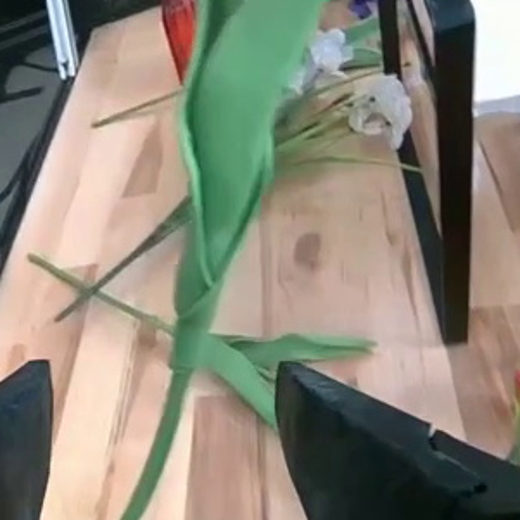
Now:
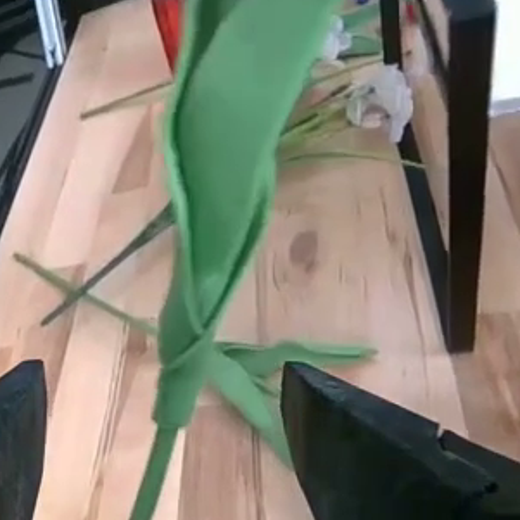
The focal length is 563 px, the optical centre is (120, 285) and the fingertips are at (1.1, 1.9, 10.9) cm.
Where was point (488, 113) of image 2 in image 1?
[472, 113]
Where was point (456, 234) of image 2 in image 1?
[448, 226]
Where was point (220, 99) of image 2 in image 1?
[234, 86]
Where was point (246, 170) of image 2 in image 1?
[248, 141]
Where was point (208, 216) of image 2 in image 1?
[222, 187]
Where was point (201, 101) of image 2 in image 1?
[217, 88]
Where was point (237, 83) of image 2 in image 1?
[242, 69]
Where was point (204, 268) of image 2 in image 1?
[214, 225]
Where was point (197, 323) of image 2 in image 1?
[208, 276]
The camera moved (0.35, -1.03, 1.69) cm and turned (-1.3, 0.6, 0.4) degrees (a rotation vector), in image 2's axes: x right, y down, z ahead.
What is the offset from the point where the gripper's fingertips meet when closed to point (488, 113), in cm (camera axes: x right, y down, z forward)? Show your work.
In image 1: (472, 113)
Lens distortion: small
Corrected for the turn = (472, 113) rotated by (1.3, -0.6, -0.4) degrees = (465, 98)
Parallax in x = 465 − 488 = -23 px
Pixels from centre = 465 − 120 = 345 px
Depth = (focal length × move right − pixels from centre × move ahead) ÷ parallax = (563 × 0.35 − 345 × 1.69) ÷ (-23) = (197.05 − 583.05) ÷ (-23) = -386 ÷ (-23) = 16.8 cm
Right of the camera = (x − centre x) × depth ÷ focal length = (488 − 120) × 16.8 ÷ 563 = 11.0 cm
Down from the camera = (y − centre y) × depth ÷ focal length = (113 − 285) × 16.8 ÷ 563 = -5.1 cm
Offset = (right, down, depth) − fingertips = (11.0, -5.1, 16.8) − (1.1, 1.9, 10.9) = (9.9, -7.0, 5.9) cm
Between the fingers? no
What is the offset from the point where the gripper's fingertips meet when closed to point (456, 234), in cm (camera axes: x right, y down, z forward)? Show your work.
In image 1: (448, 226)
Lens distortion: small
Corrected for the turn = (448, 226) rotated by (1.3, -0.6, -0.4) degrees = (441, 211)
Parallax in y = 211 − 234 = -23 px
Pixels from centre = 211 − 285 = -74 px
Depth = (focal length × move down − pixels from centre × move ahead) ÷ parallax = (563 × (-1.03) − (-74) × 1.69) ÷ (-23) = (-579.89 − (-125.06)) ÷ (-23) = -454.83 ÷ (-23) = 19.8 cm
Right of the camera = (x − centre x) × depth ÷ focal length = (456 − 120) × 19.8 ÷ 563 = 11.8 cm
Down from the camera = (y − centre y) × depth ÷ focal length = (234 − 285) × 19.8 ÷ 563 = -1.8 cm
Offset = (right, down, depth) − fingertips = (11.8, -1.8, 19.8) − (1.1, 1.9, 10.9) = (10.7, -3.7, 8.9) cm
Between the fingers? no
